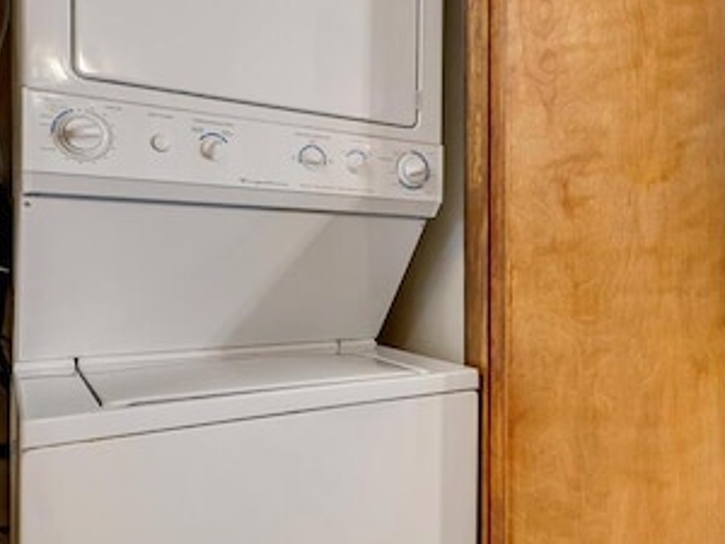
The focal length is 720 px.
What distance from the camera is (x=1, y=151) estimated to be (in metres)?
1.17

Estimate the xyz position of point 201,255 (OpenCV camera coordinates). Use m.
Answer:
(-0.21, -0.02, 1.07)

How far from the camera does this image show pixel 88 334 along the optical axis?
1072mm

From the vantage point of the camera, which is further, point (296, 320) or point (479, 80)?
point (296, 320)

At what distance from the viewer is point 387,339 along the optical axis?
1.36 m

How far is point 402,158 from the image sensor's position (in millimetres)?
1097

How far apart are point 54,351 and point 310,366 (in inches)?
13.0

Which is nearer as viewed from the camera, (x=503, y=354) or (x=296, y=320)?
(x=503, y=354)

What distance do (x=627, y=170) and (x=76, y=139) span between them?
72cm

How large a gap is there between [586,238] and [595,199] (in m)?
0.06

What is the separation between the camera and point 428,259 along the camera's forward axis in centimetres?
124

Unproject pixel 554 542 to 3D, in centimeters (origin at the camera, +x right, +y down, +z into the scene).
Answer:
(28, 39, 101)

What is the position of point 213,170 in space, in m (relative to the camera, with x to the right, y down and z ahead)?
(-0.18, -0.13, 0.99)

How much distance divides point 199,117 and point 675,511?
35.9 inches

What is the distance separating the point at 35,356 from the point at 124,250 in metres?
0.18

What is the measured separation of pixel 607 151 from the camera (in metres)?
1.02

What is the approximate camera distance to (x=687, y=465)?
1.09 metres

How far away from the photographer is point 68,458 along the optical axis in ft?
2.74

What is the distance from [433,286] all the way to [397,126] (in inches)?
11.0

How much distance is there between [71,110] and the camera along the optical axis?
919 millimetres

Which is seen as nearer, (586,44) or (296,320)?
(586,44)
